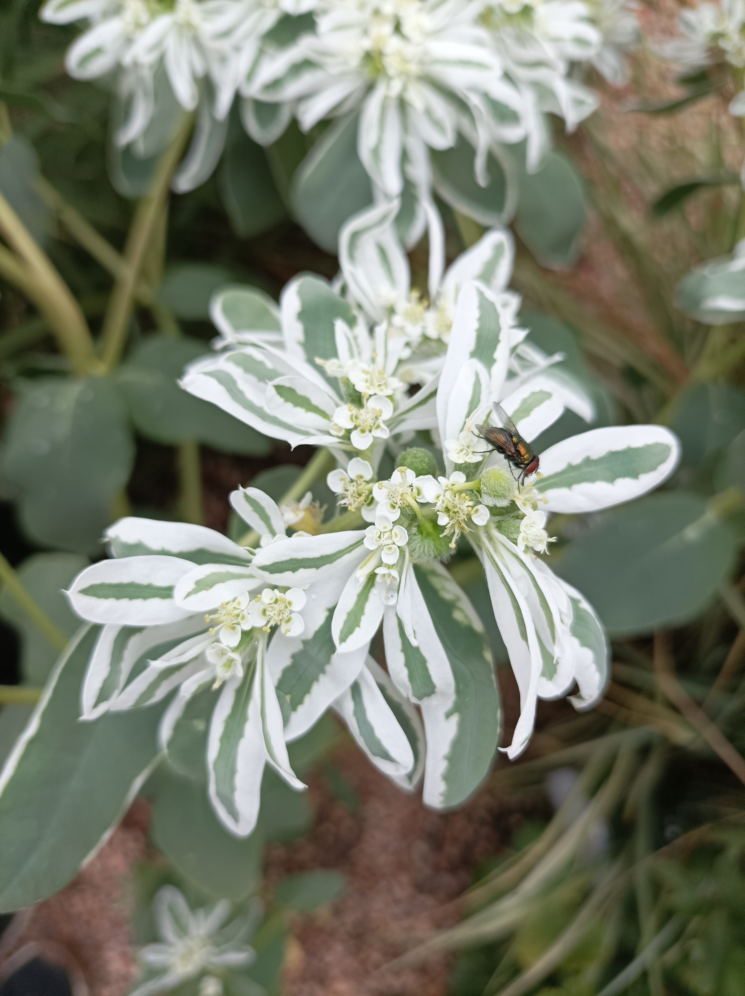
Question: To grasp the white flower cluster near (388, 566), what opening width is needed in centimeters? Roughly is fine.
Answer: Approximately 7 centimetres.

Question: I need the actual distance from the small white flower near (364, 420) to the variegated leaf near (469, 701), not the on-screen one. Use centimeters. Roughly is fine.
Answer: Somewhere around 3 centimetres.

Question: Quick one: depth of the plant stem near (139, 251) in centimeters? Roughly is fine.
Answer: 18 centimetres, roughly.

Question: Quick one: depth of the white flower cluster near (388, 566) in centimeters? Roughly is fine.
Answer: Around 10 centimetres.

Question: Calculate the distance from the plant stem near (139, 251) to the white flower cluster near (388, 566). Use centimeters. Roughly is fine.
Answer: roughly 11 centimetres

